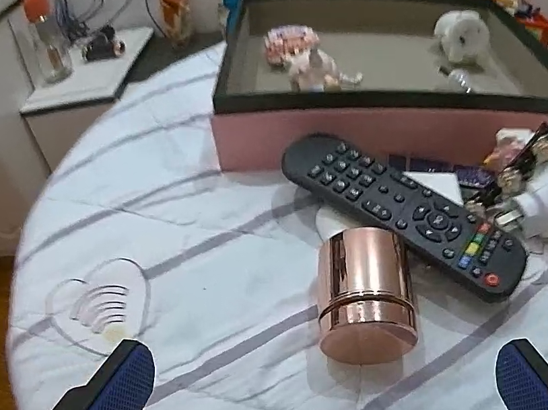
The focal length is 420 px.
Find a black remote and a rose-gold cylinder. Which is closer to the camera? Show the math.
Black remote: pixel (467, 247), depth: about 20.4 cm
Rose-gold cylinder: pixel (363, 283), depth: about 17.9 cm
Compare the depths: 17.9 < 20.4
Closer to the camera: rose-gold cylinder
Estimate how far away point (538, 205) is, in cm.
22.4
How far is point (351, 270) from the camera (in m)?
0.184
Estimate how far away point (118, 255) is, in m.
0.226
